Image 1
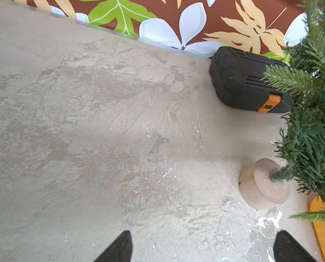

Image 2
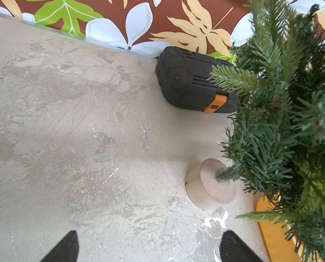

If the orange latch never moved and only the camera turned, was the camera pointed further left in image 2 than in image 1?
no
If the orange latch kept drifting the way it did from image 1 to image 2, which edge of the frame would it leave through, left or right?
left
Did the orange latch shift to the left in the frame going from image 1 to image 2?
yes
